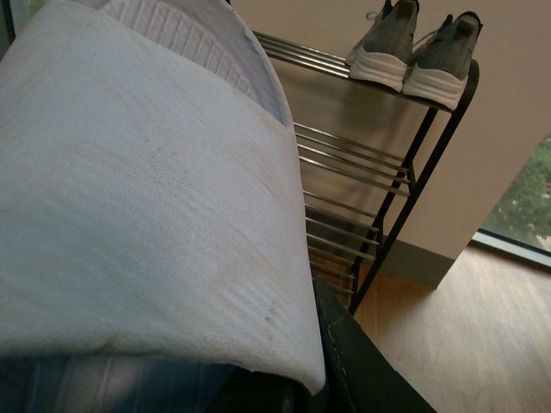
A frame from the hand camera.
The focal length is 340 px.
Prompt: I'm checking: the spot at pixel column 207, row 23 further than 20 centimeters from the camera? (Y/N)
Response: N

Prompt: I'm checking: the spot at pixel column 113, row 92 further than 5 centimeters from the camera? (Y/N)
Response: Y

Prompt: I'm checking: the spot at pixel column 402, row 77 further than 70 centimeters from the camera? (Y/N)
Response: N

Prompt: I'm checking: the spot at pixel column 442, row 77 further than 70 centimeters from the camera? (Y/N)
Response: N

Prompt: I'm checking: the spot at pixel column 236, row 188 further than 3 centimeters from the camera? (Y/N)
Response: Y

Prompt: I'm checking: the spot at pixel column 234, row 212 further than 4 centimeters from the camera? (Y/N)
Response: Y

